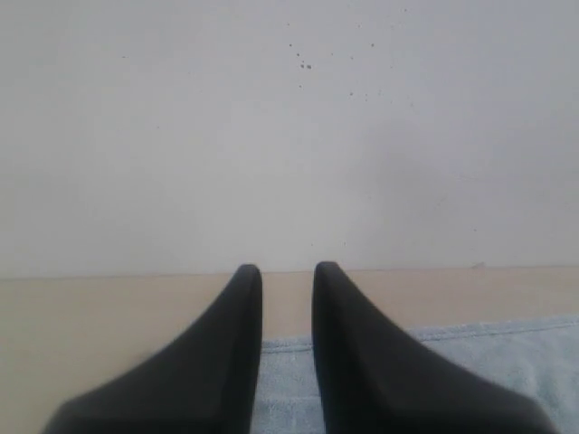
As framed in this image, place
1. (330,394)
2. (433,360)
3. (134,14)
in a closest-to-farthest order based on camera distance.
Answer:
(433,360) < (330,394) < (134,14)

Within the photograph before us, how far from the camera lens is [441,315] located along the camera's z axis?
1.835ft

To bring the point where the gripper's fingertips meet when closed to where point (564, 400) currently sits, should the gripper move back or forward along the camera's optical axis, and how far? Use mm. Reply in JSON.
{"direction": "forward", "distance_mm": 299}

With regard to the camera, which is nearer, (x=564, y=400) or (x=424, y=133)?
(x=564, y=400)

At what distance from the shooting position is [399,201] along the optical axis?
652 millimetres

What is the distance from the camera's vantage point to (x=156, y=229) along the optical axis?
652 millimetres

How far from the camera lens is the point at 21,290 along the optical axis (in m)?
0.636

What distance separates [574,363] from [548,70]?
0.366m

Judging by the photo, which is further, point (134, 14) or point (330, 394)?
point (134, 14)

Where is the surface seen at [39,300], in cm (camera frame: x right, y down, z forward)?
(-33.7, 14.1, 61.0)

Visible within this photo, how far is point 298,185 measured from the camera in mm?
638

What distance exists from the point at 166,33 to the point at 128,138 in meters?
0.147

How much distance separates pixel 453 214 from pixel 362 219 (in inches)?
5.34

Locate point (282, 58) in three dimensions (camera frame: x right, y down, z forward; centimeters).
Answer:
(-0.7, -18.0, 58.1)

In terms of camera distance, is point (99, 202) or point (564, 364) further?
point (99, 202)

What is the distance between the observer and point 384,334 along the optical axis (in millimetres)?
80

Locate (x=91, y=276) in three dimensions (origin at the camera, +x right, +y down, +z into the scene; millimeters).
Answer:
(-294, 119, 673)

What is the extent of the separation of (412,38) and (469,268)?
355 millimetres

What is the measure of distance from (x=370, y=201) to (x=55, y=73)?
456 millimetres

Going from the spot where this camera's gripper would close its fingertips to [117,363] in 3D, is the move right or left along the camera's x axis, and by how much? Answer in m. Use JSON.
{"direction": "left", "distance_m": 0.182}

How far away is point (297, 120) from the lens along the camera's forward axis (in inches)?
23.90

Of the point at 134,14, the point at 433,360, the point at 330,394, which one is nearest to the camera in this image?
the point at 433,360

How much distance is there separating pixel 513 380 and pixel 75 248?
0.586 metres

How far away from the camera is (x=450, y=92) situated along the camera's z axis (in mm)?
602

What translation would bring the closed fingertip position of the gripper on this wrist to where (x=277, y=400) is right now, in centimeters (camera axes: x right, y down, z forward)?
(-1.1, 15.7, 29.8)

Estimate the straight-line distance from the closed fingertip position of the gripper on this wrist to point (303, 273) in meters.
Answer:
0.565

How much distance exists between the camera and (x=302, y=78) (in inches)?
23.21
